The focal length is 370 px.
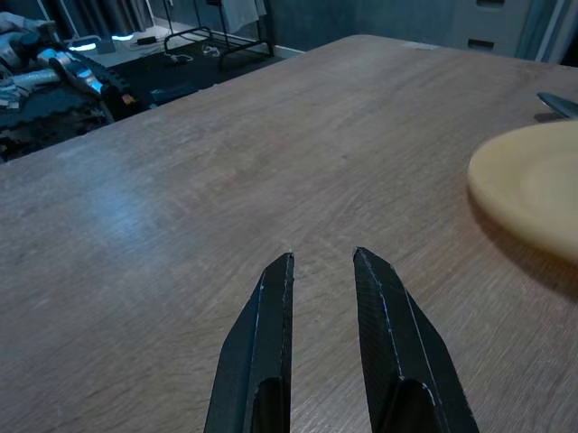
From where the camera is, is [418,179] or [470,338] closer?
[470,338]

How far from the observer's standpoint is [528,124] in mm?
314

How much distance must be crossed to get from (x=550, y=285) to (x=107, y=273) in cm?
24.8

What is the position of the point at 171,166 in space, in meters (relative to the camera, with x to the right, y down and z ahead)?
(-0.106, -0.044, 0.323)

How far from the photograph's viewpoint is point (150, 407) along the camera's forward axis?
0.160 metres

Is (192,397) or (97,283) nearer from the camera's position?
(192,397)

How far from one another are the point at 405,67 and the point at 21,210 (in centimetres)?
43.8

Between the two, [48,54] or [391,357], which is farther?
[48,54]

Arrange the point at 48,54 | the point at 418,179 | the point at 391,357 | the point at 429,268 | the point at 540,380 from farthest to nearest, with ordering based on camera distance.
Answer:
the point at 48,54 → the point at 418,179 → the point at 429,268 → the point at 540,380 → the point at 391,357

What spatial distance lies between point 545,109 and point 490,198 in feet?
0.560

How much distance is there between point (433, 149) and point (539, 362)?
0.613 feet

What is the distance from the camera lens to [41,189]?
0.312 m

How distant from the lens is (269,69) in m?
0.510

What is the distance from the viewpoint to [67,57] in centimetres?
134.1

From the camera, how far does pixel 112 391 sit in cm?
16.8

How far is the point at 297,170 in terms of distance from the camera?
297 millimetres

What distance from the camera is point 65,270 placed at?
0.762 feet

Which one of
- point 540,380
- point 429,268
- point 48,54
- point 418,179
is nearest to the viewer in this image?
point 540,380

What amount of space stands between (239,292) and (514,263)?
0.151 m

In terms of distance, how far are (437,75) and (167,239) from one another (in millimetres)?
363

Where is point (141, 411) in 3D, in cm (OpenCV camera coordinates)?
(-6.5, 8.5, 15.9)

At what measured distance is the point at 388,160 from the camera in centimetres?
29.5

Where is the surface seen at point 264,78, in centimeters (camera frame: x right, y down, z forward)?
(-3.7, -17.9, 47.9)
